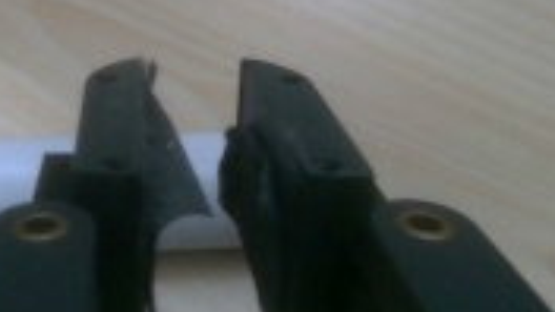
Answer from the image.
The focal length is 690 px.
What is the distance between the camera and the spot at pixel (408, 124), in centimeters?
about 19.4 cm
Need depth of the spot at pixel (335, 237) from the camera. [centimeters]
about 8.2 cm
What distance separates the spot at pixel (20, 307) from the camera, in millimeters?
about 58 mm
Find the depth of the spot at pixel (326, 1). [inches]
about 8.2 in
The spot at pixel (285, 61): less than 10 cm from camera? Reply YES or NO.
NO
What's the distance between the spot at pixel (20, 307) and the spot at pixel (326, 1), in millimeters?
about 166 mm
